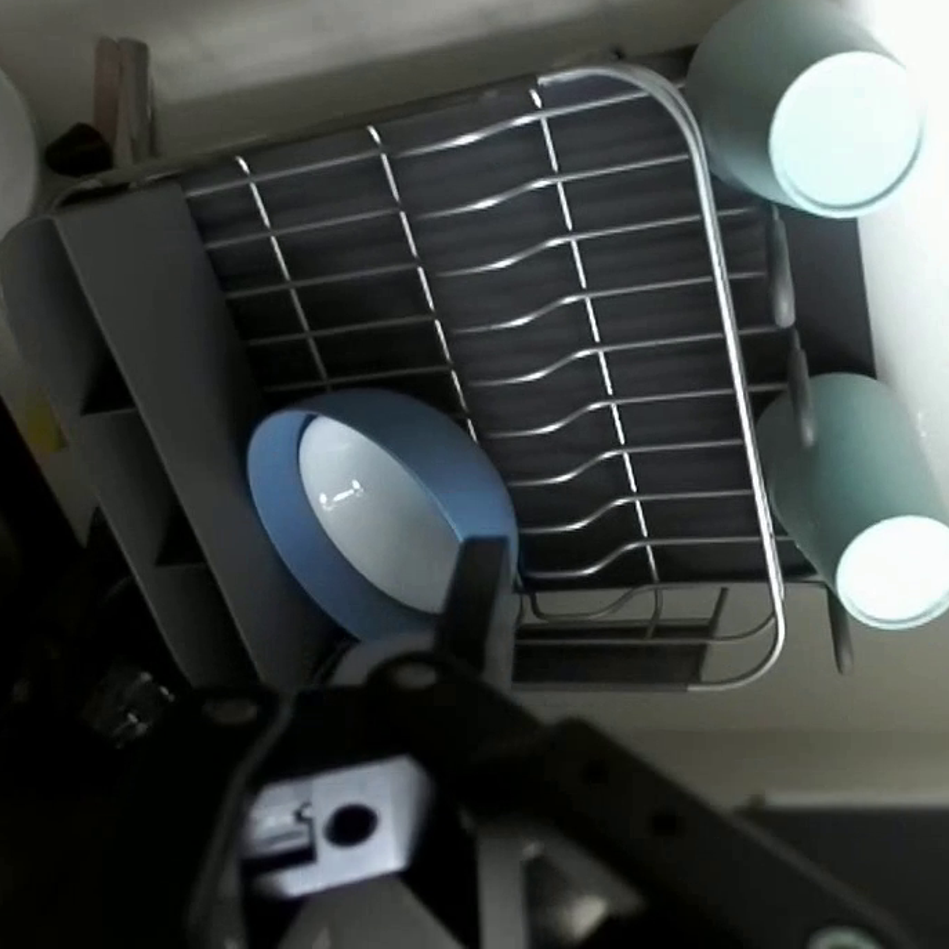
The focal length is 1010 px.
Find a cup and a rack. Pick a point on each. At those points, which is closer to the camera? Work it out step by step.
Cup: at (855, 497), depth ≈ 43.7 cm
Rack: at (486, 253), depth ≈ 54.3 cm
Compare the depths: 43.7 < 54.3
Answer: cup
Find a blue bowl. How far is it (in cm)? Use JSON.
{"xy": [451, 467], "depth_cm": 52.8}
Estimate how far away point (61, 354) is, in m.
0.53
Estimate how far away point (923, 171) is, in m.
0.50
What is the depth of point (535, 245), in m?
0.53
